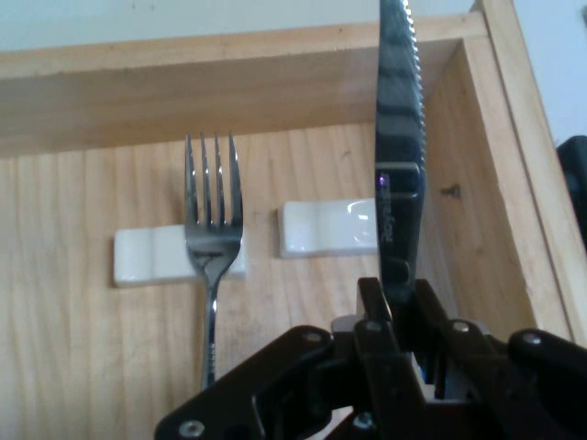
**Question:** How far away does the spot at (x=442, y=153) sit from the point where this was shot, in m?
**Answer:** The camera is 0.326 m from the spot at (x=442, y=153).

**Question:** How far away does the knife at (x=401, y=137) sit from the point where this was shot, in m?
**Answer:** The camera is 0.163 m from the knife at (x=401, y=137).

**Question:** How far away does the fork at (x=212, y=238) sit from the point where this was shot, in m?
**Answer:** The camera is 0.312 m from the fork at (x=212, y=238).

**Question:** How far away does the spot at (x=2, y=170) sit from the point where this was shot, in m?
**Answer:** The camera is 0.337 m from the spot at (x=2, y=170).

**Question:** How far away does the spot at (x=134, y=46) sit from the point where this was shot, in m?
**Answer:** The camera is 0.267 m from the spot at (x=134, y=46).

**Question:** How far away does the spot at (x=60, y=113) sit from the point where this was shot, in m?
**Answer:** The camera is 0.297 m from the spot at (x=60, y=113).

